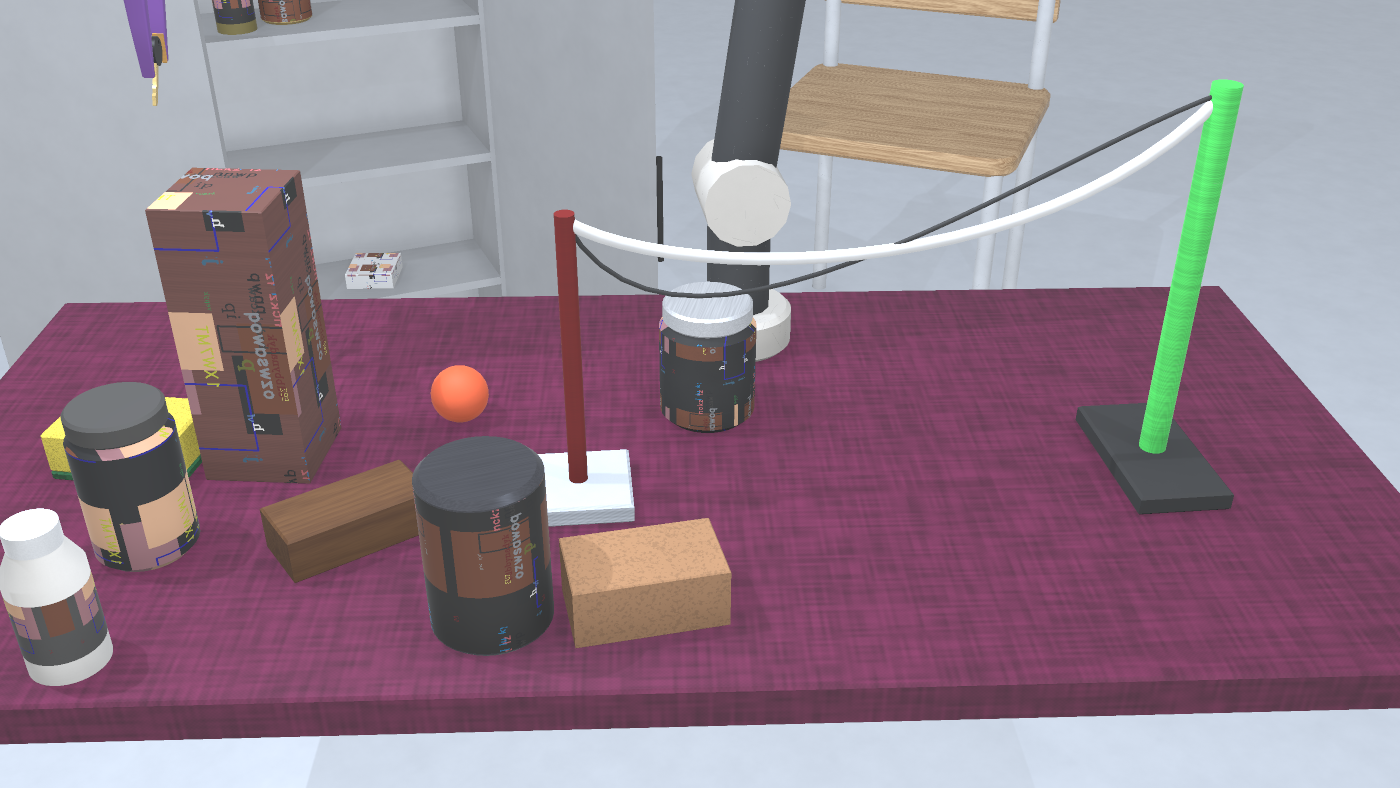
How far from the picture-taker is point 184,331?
0.861 m

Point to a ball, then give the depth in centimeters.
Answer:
[459, 393], 96.3 centimeters

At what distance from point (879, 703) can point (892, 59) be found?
3.600 metres

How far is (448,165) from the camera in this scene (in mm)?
2062

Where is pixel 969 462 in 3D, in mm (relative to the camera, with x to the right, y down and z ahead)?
(194, 49, 943)

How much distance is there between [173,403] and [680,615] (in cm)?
42.0

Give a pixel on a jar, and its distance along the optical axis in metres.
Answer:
[707, 358], 0.938 metres

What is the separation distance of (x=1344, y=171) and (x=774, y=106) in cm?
277.6

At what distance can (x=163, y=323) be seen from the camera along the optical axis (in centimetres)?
112.9

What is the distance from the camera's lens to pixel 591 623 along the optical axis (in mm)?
763

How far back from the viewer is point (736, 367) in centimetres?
94.9

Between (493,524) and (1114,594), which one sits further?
(1114,594)

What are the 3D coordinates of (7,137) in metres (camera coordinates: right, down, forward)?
(-0.921, -0.341, 1.743)

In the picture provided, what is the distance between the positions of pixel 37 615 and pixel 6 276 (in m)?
1.317

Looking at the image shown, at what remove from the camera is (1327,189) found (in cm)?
315.7

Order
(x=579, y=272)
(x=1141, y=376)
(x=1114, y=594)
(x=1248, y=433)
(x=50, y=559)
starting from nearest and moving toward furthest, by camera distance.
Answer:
(x=50, y=559)
(x=1114, y=594)
(x=1248, y=433)
(x=1141, y=376)
(x=579, y=272)

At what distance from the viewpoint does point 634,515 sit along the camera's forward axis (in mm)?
875

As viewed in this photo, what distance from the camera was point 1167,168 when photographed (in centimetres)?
327.8

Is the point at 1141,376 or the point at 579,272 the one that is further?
the point at 579,272
